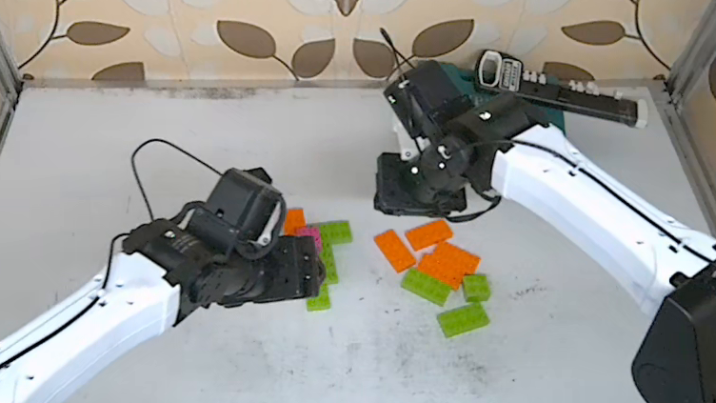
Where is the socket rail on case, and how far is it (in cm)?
(495, 70), 116.1 cm
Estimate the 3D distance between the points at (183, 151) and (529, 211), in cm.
35.9
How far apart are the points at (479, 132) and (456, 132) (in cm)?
2.1
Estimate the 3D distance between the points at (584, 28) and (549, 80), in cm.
10.9
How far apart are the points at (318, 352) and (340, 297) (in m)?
0.086
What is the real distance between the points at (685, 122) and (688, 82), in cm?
7.0
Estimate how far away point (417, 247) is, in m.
1.023
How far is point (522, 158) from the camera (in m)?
0.595
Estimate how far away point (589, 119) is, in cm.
112.2
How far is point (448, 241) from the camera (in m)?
1.026
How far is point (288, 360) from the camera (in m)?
0.917
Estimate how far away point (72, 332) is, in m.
0.498
